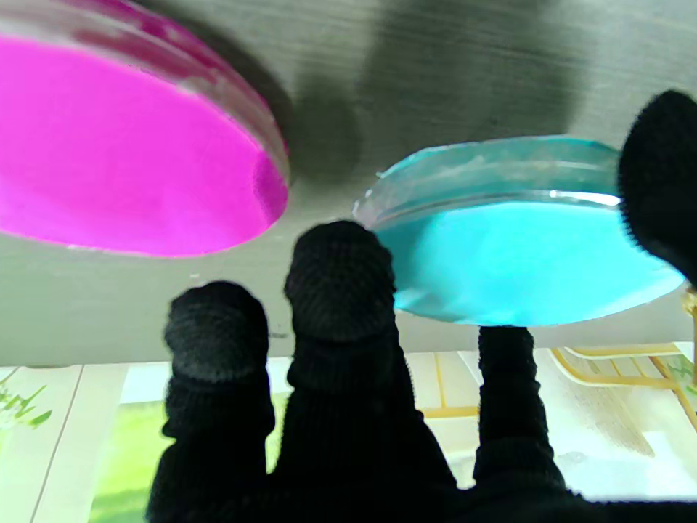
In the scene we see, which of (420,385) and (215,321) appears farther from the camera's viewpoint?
(420,385)

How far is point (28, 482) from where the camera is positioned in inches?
15.20

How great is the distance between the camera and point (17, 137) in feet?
0.295

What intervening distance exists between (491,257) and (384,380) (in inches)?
1.54

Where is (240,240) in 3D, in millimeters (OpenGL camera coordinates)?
(-36, 7, -139)

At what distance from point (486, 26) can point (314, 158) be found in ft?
0.202

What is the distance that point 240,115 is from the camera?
9.0 cm

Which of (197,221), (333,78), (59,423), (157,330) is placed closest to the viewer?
(333,78)

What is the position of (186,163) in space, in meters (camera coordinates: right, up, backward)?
(-0.039, 0.024, -0.101)

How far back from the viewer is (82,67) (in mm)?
75

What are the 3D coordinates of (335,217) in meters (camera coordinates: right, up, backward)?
(-0.005, 0.018, -0.162)

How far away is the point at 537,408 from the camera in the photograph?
132mm

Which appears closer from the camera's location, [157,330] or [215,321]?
[215,321]

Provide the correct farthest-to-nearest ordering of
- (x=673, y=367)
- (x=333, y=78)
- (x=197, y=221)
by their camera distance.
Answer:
(x=673, y=367) → (x=197, y=221) → (x=333, y=78)

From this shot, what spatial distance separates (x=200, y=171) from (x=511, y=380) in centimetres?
11.9

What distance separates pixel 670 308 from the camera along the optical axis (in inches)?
15.07

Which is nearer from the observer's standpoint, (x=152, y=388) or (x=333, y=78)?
(x=333, y=78)

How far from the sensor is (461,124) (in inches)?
4.48

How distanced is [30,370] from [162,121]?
1.577 ft

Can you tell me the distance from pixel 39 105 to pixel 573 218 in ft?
0.359

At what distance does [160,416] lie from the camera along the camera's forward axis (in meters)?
0.429

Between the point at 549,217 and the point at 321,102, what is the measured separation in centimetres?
6.4

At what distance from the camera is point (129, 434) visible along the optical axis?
41.6 cm
